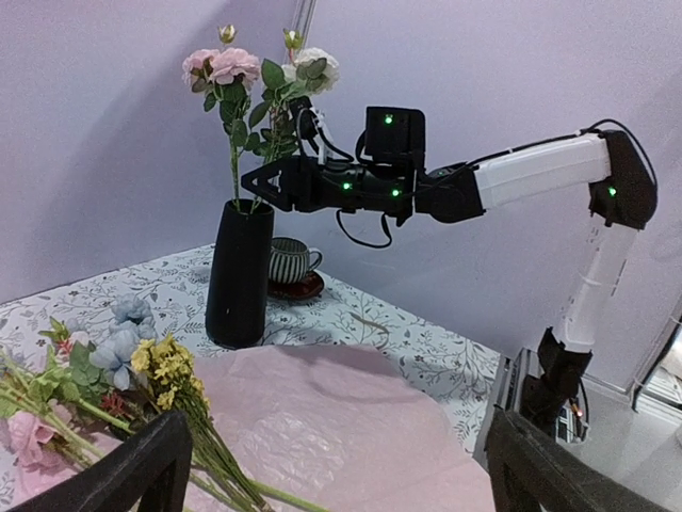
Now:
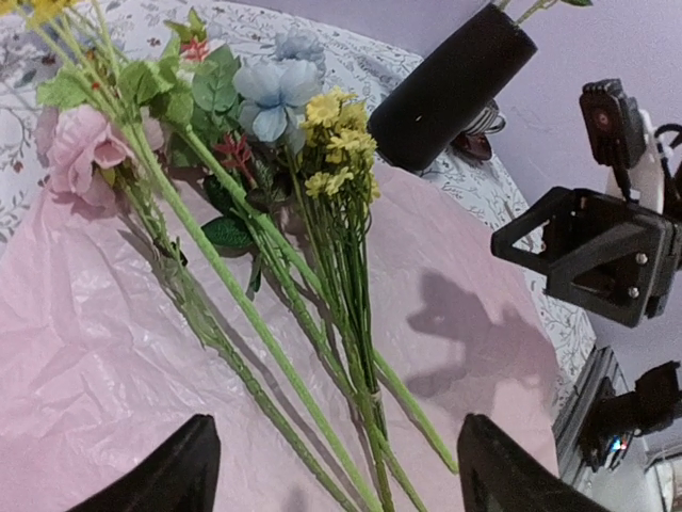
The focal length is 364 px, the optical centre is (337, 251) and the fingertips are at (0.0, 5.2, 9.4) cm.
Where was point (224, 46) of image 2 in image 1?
[77, 341]
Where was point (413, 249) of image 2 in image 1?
[265, 402]
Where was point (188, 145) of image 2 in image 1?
[86, 411]
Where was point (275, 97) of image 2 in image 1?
[116, 361]
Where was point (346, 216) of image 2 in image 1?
[188, 411]
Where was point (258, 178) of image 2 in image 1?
[133, 412]
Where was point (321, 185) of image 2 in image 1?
[166, 400]
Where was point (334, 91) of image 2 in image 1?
[140, 345]
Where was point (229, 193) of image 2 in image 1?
[122, 429]
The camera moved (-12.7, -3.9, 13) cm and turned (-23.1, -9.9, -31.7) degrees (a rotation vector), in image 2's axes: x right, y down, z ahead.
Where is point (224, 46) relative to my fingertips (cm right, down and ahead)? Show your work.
Match in image 1: (77, 341)
Lens distortion: too large to triangulate
Estimated depth ≈ 22.5 cm
Right of the camera ≈ -8.2 cm
Down from the camera ≈ -14.8 cm
Offset = (right, down, depth) − fingertips = (-8.2, -14.8, 22.5) − (0.0, 5.2, 9.4) = (-8.2, -20.0, 13.1) cm
Between the fingers? no
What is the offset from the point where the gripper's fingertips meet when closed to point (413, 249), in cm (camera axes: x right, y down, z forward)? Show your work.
Match in image 1: (265, 402)
Lens distortion: too large to triangulate
Estimated depth ≈ 34.3 cm
Right of the camera = (x − centre x) × depth ÷ focal length = (413 − 337) × 34.3 ÷ 364 = 7.2 cm
Down from the camera = (y − centre y) × depth ÷ focal length = (249 − 251) × 34.3 ÷ 364 = -0.2 cm
Offset = (right, down, depth) − fingertips = (7.2, -0.2, 34.3) − (0.0, 5.2, 9.4) = (7.2, -5.4, 24.9) cm
Between the fingers? no
